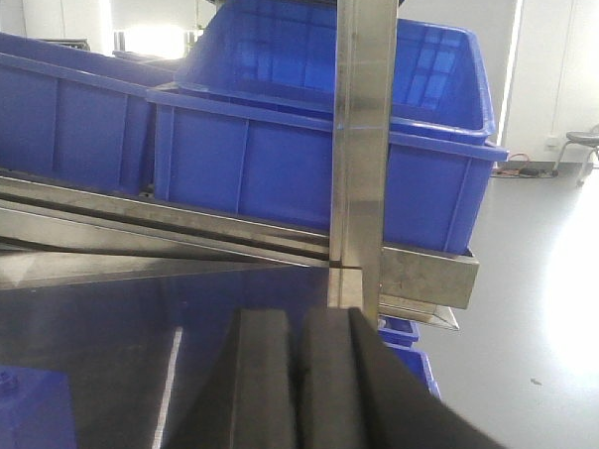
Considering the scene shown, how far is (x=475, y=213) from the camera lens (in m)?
0.628

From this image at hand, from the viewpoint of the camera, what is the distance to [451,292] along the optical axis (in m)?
0.625

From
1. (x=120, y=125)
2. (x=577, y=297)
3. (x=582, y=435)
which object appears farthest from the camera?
(x=577, y=297)

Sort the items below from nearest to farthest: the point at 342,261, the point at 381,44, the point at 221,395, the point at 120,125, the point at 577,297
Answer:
1. the point at 221,395
2. the point at 381,44
3. the point at 342,261
4. the point at 120,125
5. the point at 577,297

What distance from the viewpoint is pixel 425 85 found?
2.843ft

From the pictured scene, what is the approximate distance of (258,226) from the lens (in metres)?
0.633

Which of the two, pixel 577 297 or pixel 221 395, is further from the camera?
pixel 577 297

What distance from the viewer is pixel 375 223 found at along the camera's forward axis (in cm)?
56.8

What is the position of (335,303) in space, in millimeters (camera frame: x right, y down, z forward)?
(36, 79, 495)

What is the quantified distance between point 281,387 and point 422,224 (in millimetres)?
566

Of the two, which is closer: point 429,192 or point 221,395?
point 221,395

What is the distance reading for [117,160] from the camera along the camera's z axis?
2.344ft

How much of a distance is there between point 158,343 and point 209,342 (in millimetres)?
43

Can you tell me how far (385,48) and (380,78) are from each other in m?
0.032

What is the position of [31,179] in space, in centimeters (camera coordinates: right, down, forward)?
(-36.7, -6.2, 67.7)

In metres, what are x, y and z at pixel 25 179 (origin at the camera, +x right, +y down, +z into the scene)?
(-0.373, -0.061, 0.672)

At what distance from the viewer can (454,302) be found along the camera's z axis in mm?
629

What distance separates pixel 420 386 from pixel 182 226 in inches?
23.15

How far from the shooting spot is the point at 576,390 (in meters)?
1.427

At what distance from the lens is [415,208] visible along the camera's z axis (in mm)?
626

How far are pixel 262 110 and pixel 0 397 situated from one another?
44.3 centimetres

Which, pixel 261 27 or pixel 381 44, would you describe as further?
pixel 261 27

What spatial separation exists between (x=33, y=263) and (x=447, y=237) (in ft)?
1.675
